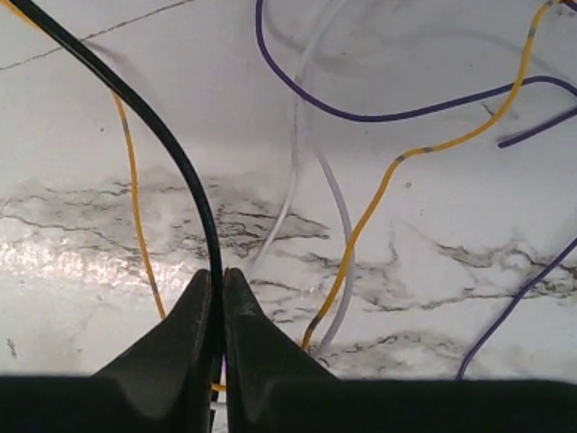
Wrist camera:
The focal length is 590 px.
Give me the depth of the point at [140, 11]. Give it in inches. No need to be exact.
7 inches

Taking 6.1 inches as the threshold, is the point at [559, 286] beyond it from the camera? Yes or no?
Yes

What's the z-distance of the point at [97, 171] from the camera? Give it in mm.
184 millimetres

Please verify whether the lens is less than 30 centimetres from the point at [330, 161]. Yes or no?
Yes

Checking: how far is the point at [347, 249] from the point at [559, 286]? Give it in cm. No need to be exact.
8 centimetres

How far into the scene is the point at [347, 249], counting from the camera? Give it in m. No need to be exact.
0.21 metres

